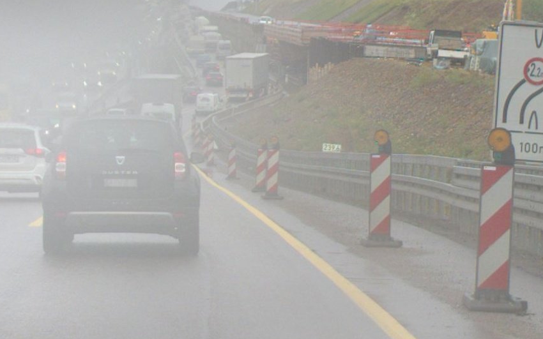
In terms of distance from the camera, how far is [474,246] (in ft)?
59.5

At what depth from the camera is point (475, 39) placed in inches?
714

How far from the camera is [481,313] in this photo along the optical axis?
1801cm

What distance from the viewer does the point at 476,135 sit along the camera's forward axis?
18154mm

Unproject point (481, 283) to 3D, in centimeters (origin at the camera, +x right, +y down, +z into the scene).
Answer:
(173, 93, 1812)

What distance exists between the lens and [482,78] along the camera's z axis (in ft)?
59.5

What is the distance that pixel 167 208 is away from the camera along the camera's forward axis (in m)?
24.2

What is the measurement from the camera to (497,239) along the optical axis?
1786 centimetres

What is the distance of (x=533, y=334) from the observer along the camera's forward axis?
59.2 feet

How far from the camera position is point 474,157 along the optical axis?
18.2 meters
